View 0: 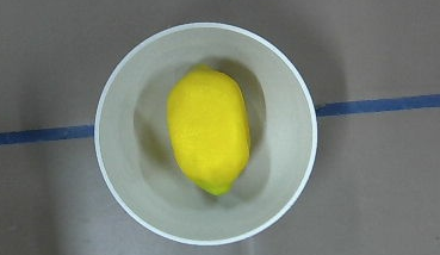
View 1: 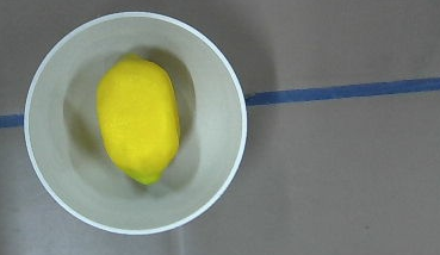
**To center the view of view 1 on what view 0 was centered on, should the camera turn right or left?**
left

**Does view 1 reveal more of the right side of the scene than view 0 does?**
yes

